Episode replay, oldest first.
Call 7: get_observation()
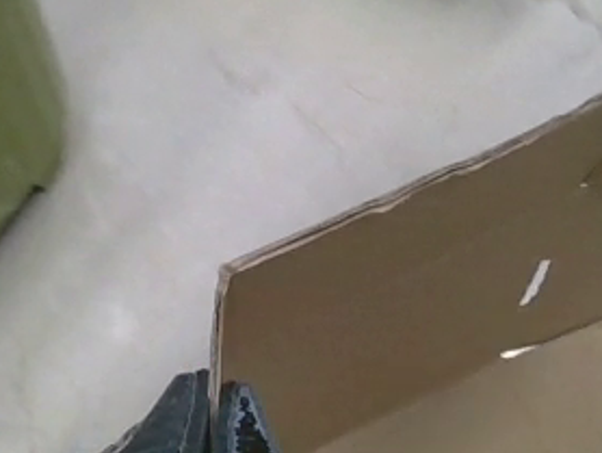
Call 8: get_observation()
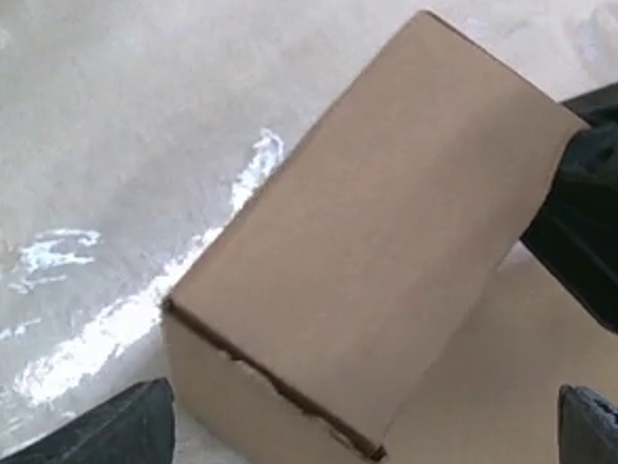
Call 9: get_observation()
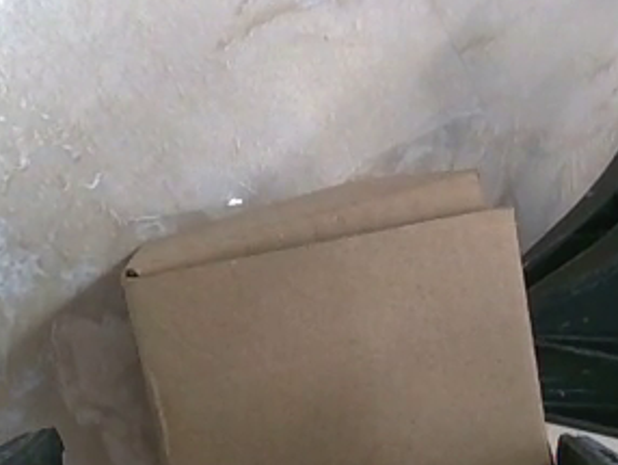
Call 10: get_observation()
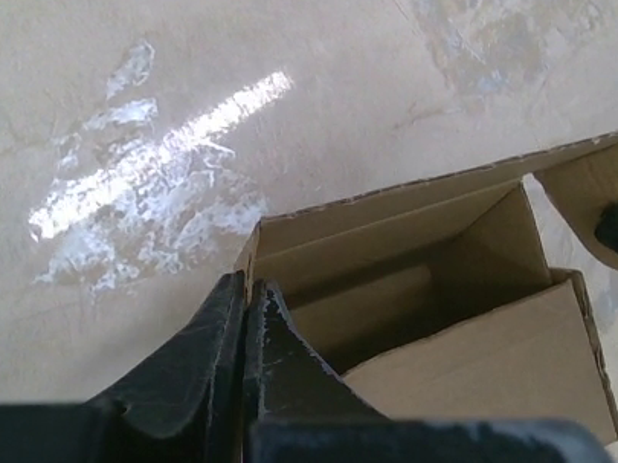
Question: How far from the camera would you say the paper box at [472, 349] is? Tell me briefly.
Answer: Close to 188 mm.

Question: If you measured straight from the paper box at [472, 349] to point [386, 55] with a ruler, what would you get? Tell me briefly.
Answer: approx 181 mm

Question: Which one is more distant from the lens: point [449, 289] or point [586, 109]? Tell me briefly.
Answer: Probably point [586, 109].

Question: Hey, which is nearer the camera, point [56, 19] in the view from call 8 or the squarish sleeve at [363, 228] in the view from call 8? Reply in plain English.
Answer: Should be the squarish sleeve at [363, 228] in the view from call 8.

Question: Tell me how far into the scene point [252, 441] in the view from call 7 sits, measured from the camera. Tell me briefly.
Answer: Maybe 111 mm.

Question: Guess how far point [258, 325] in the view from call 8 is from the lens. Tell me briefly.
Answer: About 187 mm.

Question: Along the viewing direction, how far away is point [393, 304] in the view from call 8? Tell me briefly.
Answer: Roughly 192 mm from the viewpoint.

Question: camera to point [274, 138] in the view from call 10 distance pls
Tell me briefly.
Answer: Estimated at 287 mm.

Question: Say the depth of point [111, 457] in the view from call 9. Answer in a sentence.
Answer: It's roughly 225 mm from the lens.

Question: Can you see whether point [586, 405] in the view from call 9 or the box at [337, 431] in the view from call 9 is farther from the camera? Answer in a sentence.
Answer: I'd go with point [586, 405] in the view from call 9.

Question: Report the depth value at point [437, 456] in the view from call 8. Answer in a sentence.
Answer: It's roughly 294 mm from the lens.

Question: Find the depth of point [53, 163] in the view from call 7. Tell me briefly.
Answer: Maybe 370 mm.

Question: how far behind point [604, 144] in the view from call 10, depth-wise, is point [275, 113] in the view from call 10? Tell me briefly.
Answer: By about 122 mm.

